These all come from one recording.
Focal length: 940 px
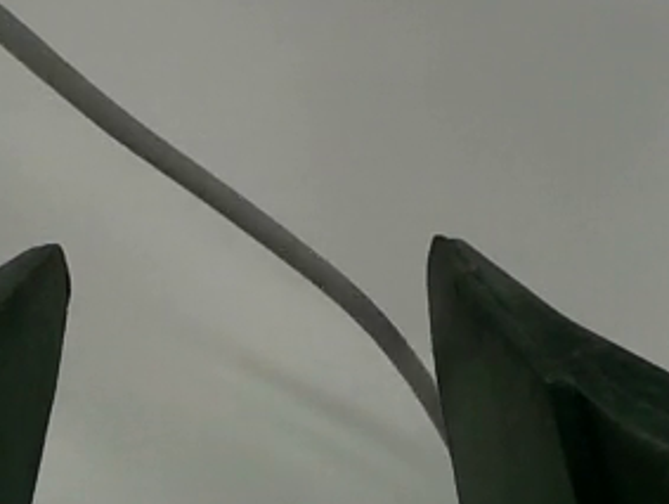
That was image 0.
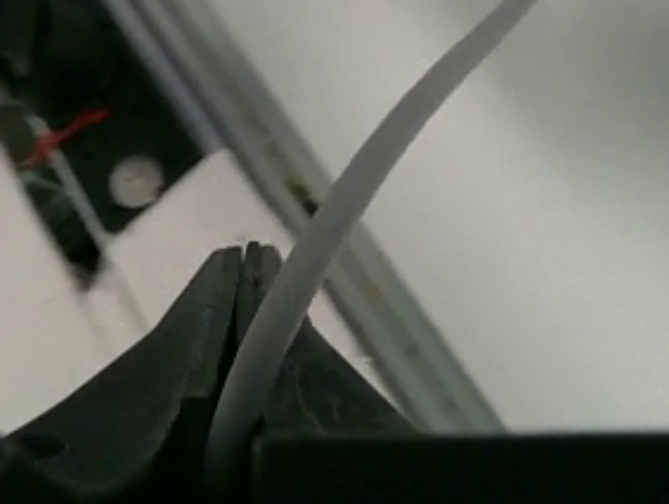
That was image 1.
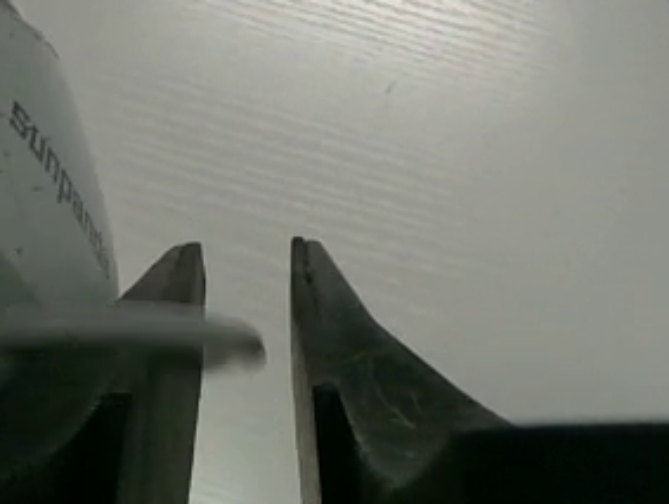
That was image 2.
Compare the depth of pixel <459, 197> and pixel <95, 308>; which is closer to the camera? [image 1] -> Pixel <459, 197>.
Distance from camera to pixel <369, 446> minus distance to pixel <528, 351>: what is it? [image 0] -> 16.0 centimetres.
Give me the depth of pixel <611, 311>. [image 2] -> 38.3 centimetres.
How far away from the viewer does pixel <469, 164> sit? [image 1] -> 42.9 centimetres.
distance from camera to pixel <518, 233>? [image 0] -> 25.4 centimetres.
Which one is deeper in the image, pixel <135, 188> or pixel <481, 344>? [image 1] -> Pixel <135, 188>.
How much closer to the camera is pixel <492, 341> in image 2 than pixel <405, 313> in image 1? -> 6.3 centimetres.
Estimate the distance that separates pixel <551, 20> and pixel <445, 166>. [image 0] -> 5.1 centimetres.
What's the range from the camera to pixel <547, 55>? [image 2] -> 36.8 centimetres.
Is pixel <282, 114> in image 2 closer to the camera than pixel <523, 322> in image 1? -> Yes.
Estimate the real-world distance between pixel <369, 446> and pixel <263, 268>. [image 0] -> 6.1 centimetres.
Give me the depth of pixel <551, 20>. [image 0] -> 26.1 centimetres.
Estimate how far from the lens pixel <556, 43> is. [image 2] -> 36.9 centimetres.
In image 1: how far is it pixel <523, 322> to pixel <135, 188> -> 21.6 centimetres.
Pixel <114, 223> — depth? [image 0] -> 30.9 centimetres.
